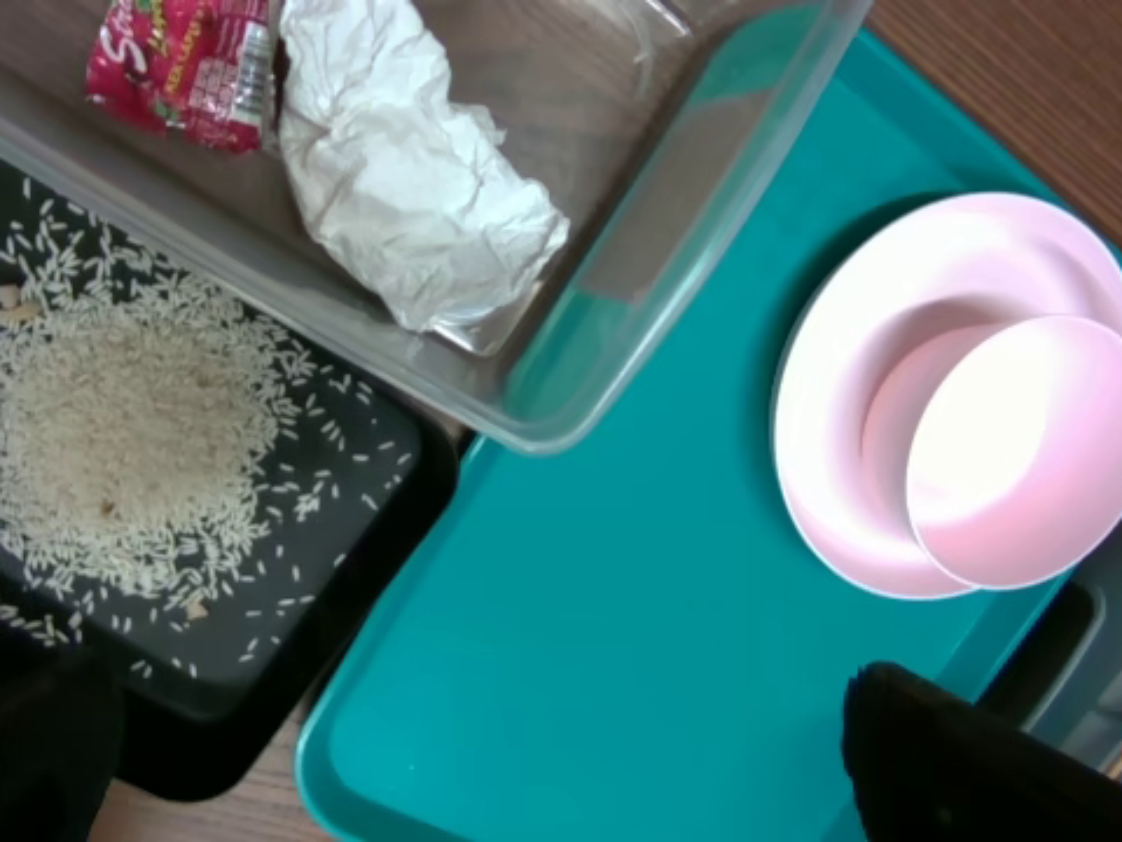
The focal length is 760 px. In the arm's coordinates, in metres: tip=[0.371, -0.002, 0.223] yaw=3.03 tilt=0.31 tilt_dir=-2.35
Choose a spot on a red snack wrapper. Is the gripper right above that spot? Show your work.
Red snack wrapper: pixel (181, 59)
Going straight down, the gripper lands at: (379, 388)
Gap right in the picture: about -0.067 m
Gap up in the picture: about 0.119 m
Picture right, in the arm's axes = (cos(yaw), sin(yaw)) = (cos(3.03), sin(3.03)) = (-0.994, 0.111)
Picture up, in the arm's axes = (-sin(yaw), cos(yaw)) = (-0.111, -0.994)
Move = gap right * picture right + gap up * picture up = -0.067 * (-0.994, 0.111) + 0.119 * (-0.111, -0.994) = (0.053, -0.126) m
Target = tip + move = (0.371, -0.002) + (0.053, -0.126) = (0.424, -0.128) m
Distance to move = sqrt(0.053^2 + (-0.126)^2) = 0.137 m
Lined up (within 0.02 m)? 0.137 >= 0.02, so no
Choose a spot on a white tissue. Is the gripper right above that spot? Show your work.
White tissue: pixel (445, 230)
Going straight down, the gripper lands at: (379, 388)
Gap right in the picture: about 0.020 m
Gap up in the picture: about 0.063 m
Picture right, in the arm's axes = (cos(yaw), sin(yaw)) = (cos(3.03), sin(3.03)) = (-0.994, 0.111)
Picture up, in the arm's axes = (-sin(yaw), cos(yaw)) = (-0.111, -0.994)
Move = gap right * picture right + gap up * picture up = 0.020 * (-0.994, 0.111) + 0.063 * (-0.111, -0.994) = (-0.027, -0.060) m
Target = tip + move = (0.371, -0.002) + (-0.027, -0.060) = (0.344, -0.062) m
Distance to move = sqrt((-0.027)^2 + (-0.060)^2) = 0.066 m
Lined up (within 0.02 m)? 0.066 >= 0.02, so no
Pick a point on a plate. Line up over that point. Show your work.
Plate: pixel (985, 258)
Going straight down, the gripper lands at: (379, 388)
Gap right in the picture: about 0.269 m
Gap up in the picture: about 0.056 m
Picture right, in the arm's axes = (cos(yaw), sin(yaw)) = (cos(3.03), sin(3.03)) = (-0.994, 0.111)
Picture up, in the arm's axes = (-sin(yaw), cos(yaw)) = (-0.111, -0.994)
Move = gap right * picture right + gap up * picture up = 0.269 * (-0.994, 0.111) + 0.056 * (-0.111, -0.994) = (-0.274, -0.026) m
Target = tip + move = (0.371, -0.002) + (-0.274, -0.026) = (0.097, -0.028) m
Distance to move = sqrt((-0.274)^2 + (-0.026)^2) = 0.275 m
Lined up already (within 0.02 m)? 0.275 >= 0.02, so no
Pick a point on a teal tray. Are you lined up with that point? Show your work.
Teal tray: pixel (615, 642)
Going straight down, the gripper lands at: (379, 388)
Gap right in the picture: about 0.109 m
Gap up in the picture: about -0.125 m
Picture right, in the arm's axes = (cos(yaw), sin(yaw)) = (cos(3.03), sin(3.03)) = (-0.994, 0.111)
Picture up, in the arm's axes = (-sin(yaw), cos(yaw)) = (-0.111, -0.994)
Move = gap right * picture right + gap up * picture up = 0.109 * (-0.994, 0.111) + (-0.125) * (-0.111, -0.994) = (-0.094, 0.136) m
Target = tip + move = (0.371, -0.002) + (-0.094, 0.136) = (0.277, 0.134) m
Distance to move = sqrt((-0.094)^2 + 0.136^2) = 0.165 m
Lined up (within 0.02 m)? 0.165 >= 0.02, so no
